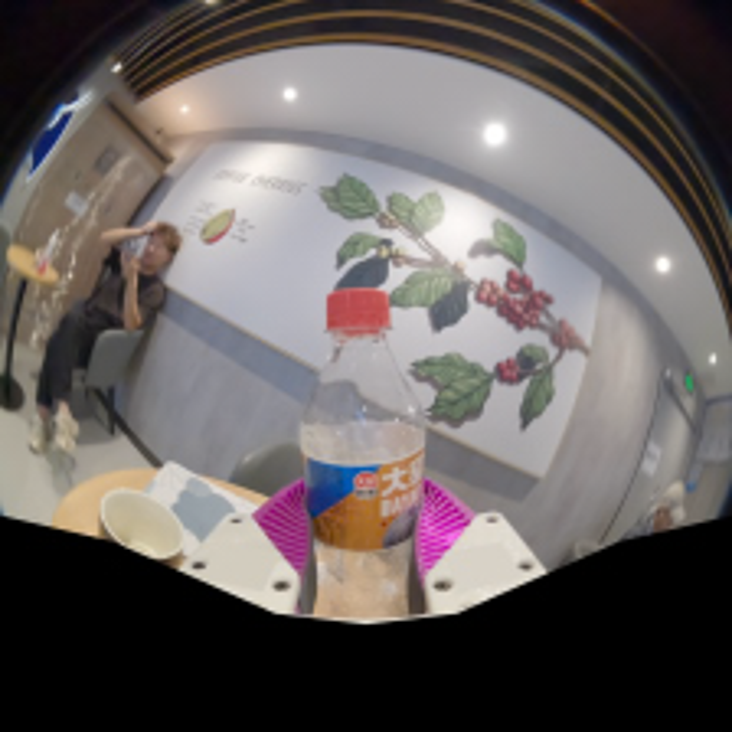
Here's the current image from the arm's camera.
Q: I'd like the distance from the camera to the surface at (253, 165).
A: 54.9 in
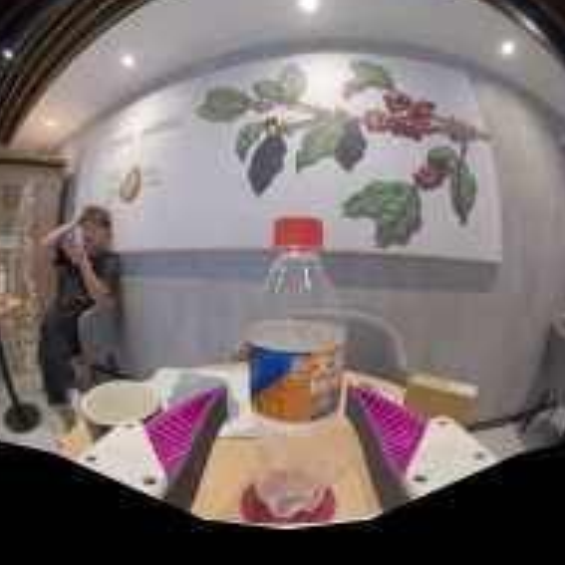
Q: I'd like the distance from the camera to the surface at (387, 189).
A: 42.5 in
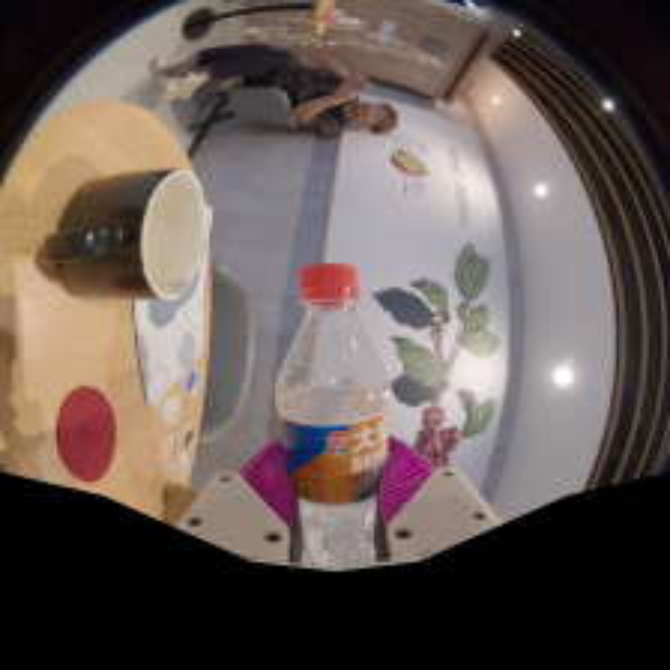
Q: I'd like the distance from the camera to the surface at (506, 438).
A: 52.2 in
